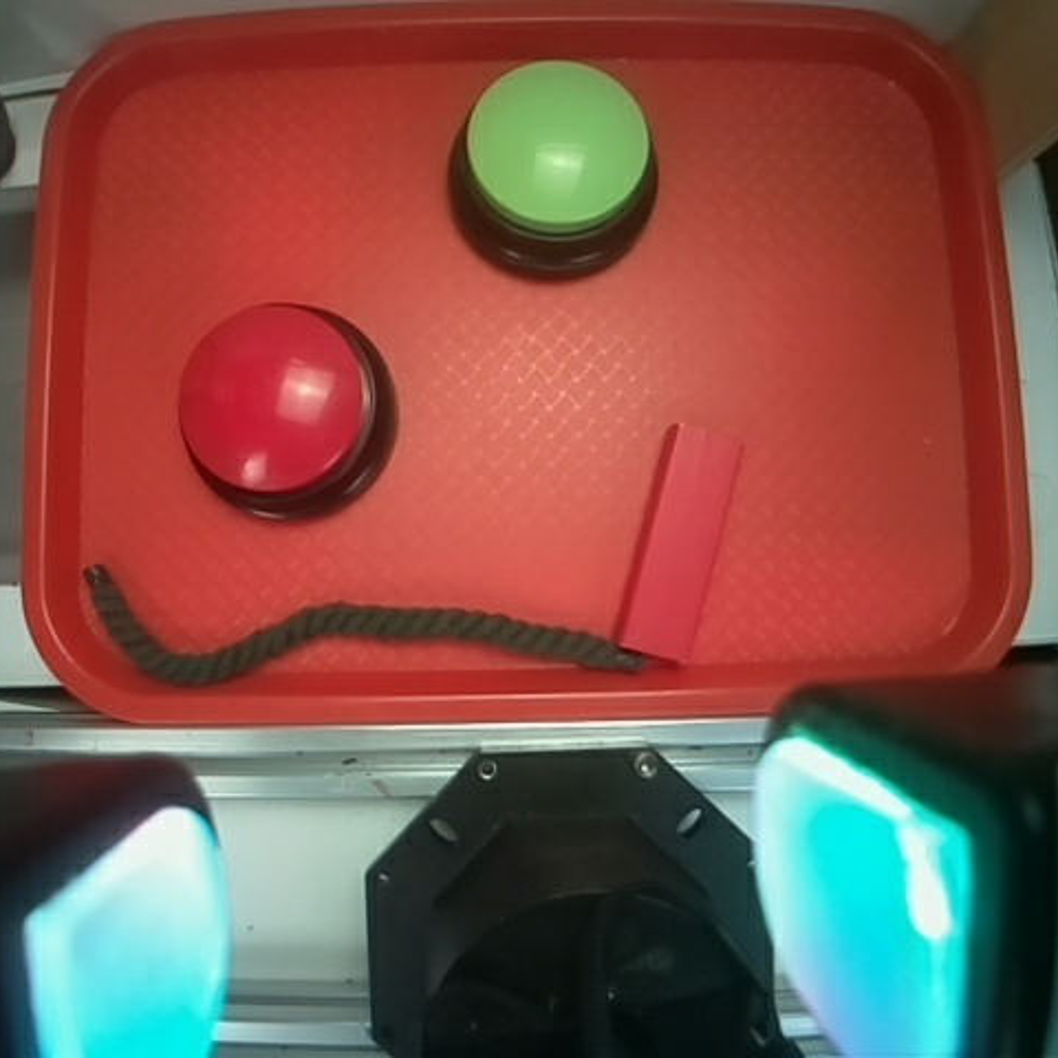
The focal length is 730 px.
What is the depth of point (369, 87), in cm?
31.4
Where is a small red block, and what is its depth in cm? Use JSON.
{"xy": [682, 541], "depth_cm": 29.2}
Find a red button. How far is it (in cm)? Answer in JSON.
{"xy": [278, 402], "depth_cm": 26.8}
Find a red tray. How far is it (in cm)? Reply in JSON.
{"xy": [845, 287], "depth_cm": 31.1}
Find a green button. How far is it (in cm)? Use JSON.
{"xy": [556, 148], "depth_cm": 27.9}
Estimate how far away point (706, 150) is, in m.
0.32
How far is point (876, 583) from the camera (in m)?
0.30
